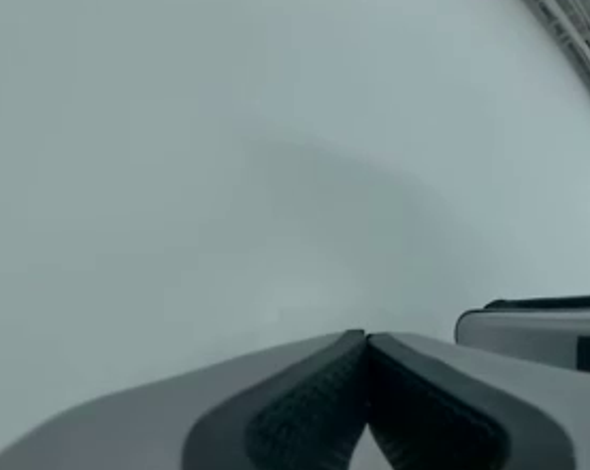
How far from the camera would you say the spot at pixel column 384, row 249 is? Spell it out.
twenty-seven centimetres

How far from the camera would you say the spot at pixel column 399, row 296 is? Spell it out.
twenty-seven centimetres

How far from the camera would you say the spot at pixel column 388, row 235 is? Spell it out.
twenty-eight centimetres

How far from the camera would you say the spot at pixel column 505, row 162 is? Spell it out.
forty-three centimetres

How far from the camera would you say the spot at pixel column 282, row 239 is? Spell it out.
twenty-three centimetres

